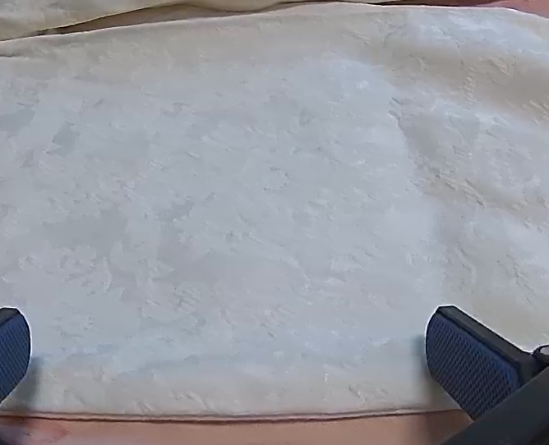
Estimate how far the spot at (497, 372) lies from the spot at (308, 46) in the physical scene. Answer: Approx. 0.212 m
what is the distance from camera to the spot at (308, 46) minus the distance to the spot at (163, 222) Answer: Approx. 0.055 m
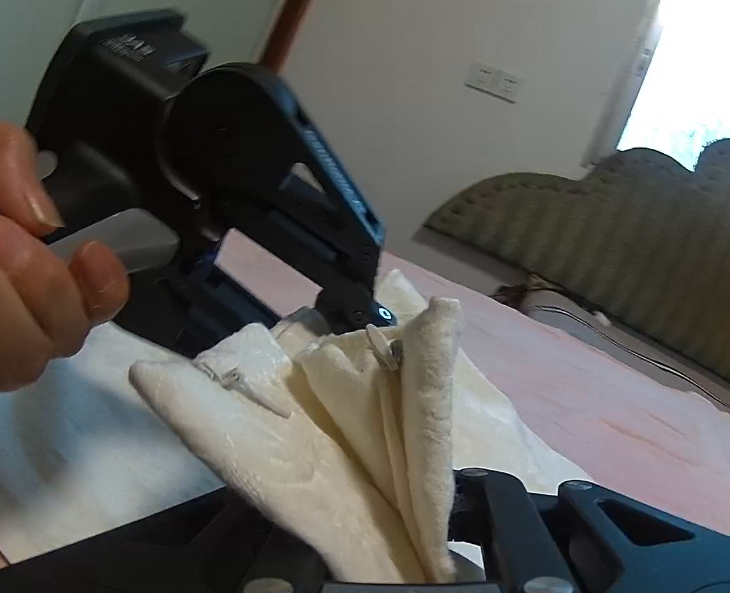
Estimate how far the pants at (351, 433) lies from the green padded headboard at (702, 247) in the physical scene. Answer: Approx. 1.615 m
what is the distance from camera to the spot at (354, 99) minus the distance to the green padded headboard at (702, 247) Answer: Approx. 0.330 m
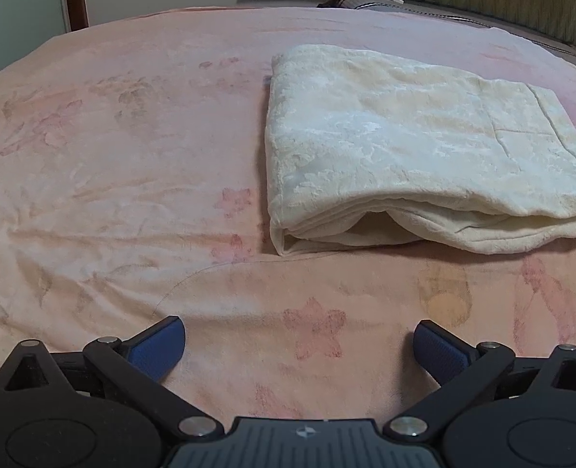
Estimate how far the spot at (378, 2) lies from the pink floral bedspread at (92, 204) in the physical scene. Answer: Approx. 1.260 m
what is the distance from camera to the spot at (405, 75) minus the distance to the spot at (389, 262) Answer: Approx. 0.102 m
